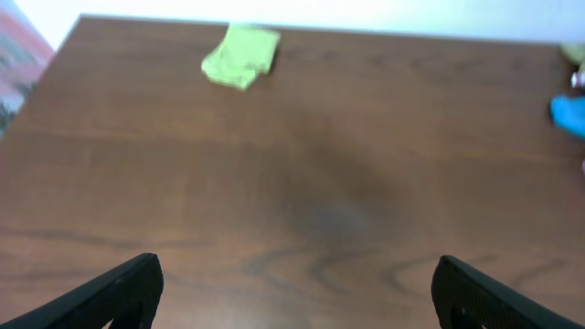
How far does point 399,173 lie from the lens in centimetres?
53.6

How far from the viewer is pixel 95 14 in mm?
737

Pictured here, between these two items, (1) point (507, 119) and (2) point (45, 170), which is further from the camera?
(1) point (507, 119)

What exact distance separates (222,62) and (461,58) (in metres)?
0.546

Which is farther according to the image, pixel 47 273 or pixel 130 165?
pixel 130 165

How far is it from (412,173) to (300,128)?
22.4cm

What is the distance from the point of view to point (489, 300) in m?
0.068

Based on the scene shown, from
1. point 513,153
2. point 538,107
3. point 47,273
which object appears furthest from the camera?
point 538,107

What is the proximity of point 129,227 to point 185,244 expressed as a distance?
0.098 m

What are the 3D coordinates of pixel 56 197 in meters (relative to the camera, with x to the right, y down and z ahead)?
(-0.403, 0.056, 0.496)

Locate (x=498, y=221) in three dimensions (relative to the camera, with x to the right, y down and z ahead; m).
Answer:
(0.343, 0.096, 0.495)

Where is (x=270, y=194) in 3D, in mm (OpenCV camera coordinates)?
(-42, 50, 510)

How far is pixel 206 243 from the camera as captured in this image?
46.6 cm

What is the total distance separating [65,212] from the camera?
48.4 centimetres

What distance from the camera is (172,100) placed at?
606 millimetres

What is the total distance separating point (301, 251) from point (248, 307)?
0.363ft

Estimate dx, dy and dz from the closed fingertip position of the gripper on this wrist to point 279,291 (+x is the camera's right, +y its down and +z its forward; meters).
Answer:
(-0.022, 0.152, 0.340)

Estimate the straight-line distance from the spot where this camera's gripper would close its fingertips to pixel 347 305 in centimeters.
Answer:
38.2

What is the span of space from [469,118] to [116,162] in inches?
27.07

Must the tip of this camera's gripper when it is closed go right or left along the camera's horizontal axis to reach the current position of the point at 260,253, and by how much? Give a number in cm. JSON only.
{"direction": "left", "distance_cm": 5.3}

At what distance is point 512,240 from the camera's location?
0.480m

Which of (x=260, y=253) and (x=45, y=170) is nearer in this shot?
(x=260, y=253)

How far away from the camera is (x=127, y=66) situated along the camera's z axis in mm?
649

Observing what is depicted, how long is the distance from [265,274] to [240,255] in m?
0.048

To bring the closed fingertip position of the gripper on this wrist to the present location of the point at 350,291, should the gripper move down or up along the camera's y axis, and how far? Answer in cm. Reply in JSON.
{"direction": "down", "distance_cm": 15.4}

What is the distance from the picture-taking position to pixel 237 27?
2.189 feet

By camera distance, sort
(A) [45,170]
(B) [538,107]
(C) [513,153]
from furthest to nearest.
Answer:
(B) [538,107] → (C) [513,153] → (A) [45,170]
